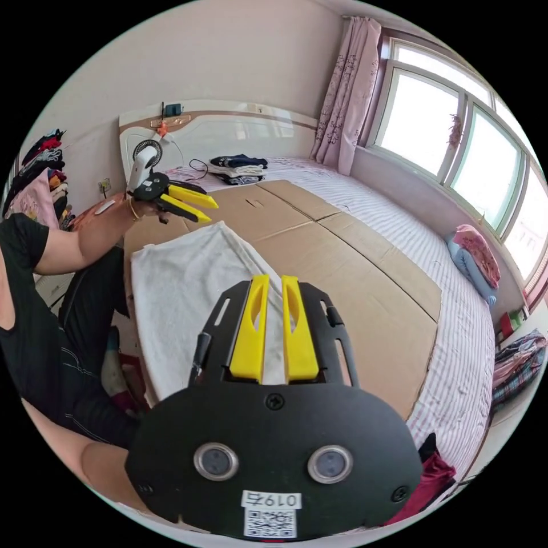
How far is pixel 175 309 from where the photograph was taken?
336mm

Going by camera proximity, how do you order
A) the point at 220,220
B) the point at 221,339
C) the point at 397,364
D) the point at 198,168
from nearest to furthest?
the point at 221,339
the point at 397,364
the point at 220,220
the point at 198,168

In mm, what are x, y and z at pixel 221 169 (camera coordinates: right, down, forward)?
(-362, -721, 898)

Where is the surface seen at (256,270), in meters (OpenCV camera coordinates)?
(-0.050, -0.018, 0.432)

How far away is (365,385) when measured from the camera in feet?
0.903

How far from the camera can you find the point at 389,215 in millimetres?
1023

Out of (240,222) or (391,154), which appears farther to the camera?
(391,154)

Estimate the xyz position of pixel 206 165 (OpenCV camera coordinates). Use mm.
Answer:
(-501, -819, 947)

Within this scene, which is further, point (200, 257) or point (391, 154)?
point (391, 154)

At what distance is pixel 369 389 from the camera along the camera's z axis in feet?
0.877

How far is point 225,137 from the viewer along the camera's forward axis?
1.039m

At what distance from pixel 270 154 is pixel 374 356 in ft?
6.260

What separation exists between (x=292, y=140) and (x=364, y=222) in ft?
4.702

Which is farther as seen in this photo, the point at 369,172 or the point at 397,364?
the point at 369,172

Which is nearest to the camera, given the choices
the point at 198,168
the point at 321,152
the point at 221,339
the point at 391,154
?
the point at 221,339

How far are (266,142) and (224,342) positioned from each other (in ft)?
6.181

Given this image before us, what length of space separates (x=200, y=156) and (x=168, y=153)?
10.79 inches

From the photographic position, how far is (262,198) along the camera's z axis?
77.6 centimetres

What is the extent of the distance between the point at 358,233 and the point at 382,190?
135.6 cm

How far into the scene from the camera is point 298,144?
1.524 metres

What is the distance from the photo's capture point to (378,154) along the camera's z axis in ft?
4.127

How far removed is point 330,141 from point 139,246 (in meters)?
2.185

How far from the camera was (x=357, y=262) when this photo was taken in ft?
1.788
